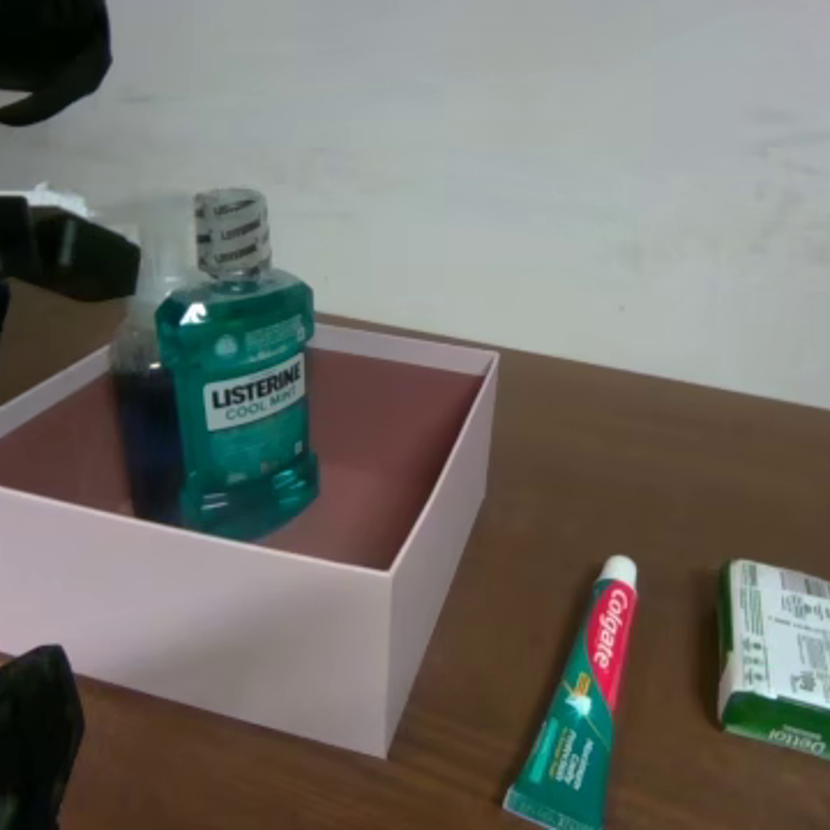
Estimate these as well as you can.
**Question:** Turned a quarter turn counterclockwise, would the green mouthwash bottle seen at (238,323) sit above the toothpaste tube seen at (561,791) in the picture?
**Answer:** no

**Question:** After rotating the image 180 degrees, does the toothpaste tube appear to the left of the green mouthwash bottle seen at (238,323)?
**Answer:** yes

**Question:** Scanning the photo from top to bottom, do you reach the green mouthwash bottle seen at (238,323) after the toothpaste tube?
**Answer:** no

